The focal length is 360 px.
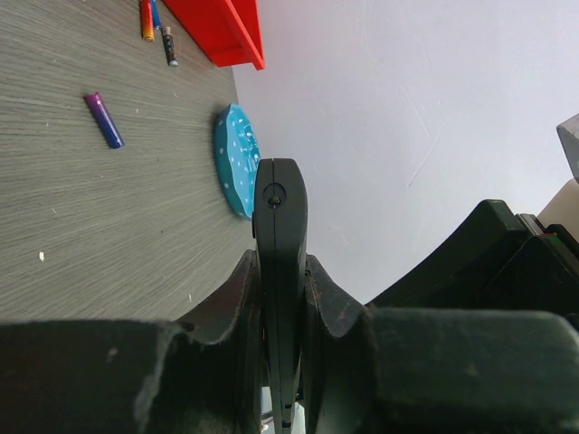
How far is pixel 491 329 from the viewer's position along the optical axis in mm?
34

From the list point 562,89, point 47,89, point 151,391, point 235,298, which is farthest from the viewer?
point 562,89

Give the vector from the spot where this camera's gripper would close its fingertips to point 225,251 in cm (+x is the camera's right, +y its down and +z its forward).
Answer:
(-8.7, 2.8, 34.8)

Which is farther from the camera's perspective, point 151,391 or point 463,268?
point 463,268

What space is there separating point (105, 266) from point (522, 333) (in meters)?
0.27

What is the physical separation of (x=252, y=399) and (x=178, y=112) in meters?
0.39

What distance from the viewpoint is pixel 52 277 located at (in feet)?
0.69

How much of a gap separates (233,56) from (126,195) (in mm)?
331

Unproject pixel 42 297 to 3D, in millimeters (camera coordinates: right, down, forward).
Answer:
(-142, 45, 201)

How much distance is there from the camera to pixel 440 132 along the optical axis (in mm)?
685

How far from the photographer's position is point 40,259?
203mm

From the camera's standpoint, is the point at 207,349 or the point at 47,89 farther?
the point at 47,89

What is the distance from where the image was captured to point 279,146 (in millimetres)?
722

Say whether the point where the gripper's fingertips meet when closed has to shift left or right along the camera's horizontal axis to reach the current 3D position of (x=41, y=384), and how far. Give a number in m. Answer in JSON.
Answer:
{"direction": "left", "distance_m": 0.018}

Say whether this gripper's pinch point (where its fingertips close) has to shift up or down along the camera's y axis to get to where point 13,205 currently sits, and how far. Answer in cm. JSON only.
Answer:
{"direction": "up", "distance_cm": 2.5}

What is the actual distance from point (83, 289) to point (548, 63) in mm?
799

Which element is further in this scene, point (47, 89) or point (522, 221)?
point (47, 89)

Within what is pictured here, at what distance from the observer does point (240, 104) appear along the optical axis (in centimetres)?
71.1

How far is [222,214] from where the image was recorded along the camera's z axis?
1.648 feet

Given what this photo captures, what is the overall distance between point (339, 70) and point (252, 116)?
0.627ft

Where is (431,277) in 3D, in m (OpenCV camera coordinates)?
(0.069, 0.028, 0.173)

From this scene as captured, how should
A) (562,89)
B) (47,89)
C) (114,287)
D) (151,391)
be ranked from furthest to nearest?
(562,89) > (114,287) > (47,89) > (151,391)

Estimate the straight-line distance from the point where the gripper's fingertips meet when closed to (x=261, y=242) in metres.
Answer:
0.06

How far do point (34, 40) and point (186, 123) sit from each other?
211mm

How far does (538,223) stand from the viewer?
16.0 cm

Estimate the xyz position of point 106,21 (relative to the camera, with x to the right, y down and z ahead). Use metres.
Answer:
(-0.157, -0.169, 0.300)

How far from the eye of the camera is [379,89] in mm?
680
